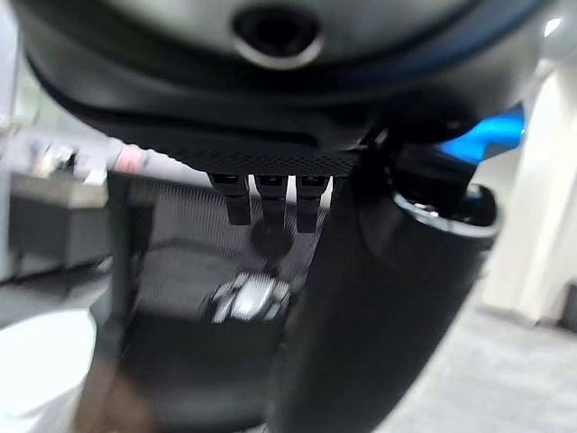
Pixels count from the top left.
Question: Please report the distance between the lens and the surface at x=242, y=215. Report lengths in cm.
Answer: 19 cm

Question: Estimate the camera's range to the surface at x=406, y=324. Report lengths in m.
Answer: 0.10 m

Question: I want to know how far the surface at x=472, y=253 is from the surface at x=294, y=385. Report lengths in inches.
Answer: 4 in

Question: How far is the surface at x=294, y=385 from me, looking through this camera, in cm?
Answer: 13 cm

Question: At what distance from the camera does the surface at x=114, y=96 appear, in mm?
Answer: 58 mm

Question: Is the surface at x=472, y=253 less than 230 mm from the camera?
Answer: yes

